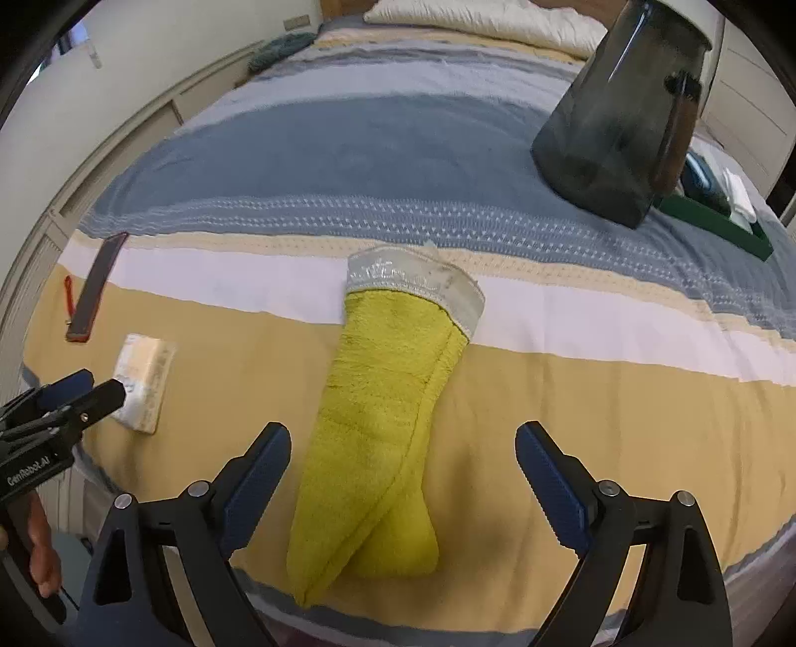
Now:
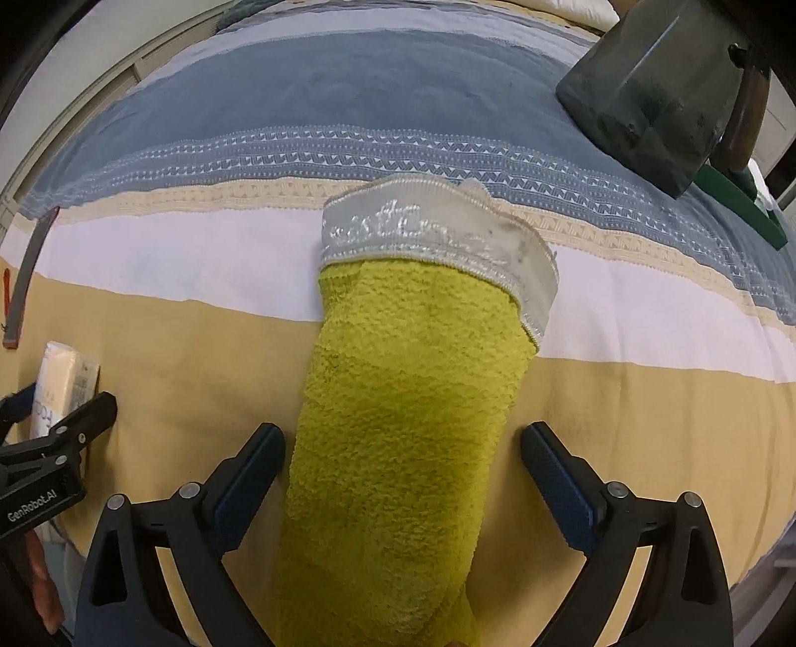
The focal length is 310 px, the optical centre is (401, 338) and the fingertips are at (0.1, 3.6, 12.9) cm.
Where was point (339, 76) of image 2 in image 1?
[359, 147]
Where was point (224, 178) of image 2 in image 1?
[281, 232]
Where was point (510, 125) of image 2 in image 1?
[483, 187]
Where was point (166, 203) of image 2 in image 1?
[236, 245]
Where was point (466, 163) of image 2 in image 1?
[444, 224]
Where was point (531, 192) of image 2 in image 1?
[487, 242]
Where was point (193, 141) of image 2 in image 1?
[252, 197]
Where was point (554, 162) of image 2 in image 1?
[511, 216]
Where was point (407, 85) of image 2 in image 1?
[410, 157]
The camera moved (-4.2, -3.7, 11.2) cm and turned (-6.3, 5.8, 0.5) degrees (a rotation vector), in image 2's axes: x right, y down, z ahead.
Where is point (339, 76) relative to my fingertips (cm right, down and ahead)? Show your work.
Match in image 1: (359, 147)
Lens distortion: too large to triangulate
Estimated depth ≈ 18.6 cm
Right of the camera ≈ -5.3 cm
Down from the camera ≈ -22.1 cm
Offset = (right, down, depth) − fingertips = (-5.3, -22.1, 18.6) − (0.1, 3.6, 12.9) = (-5.4, -25.7, 5.7) cm
Would closing now pinch that exact spot? no
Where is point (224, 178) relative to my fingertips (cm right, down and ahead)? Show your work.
Match in image 1: (281, 232)
Lens distortion: too large to triangulate
Estimated depth ≈ 14.1 cm
Right of the camera ≈ -10.4 cm
Down from the camera ≈ -9.4 cm
Offset = (right, down, depth) − fingertips = (-10.4, -9.4, 14.1) − (0.1, 3.6, 12.9) = (-10.5, -13.0, 1.2) cm
Would closing now pinch that exact spot? no
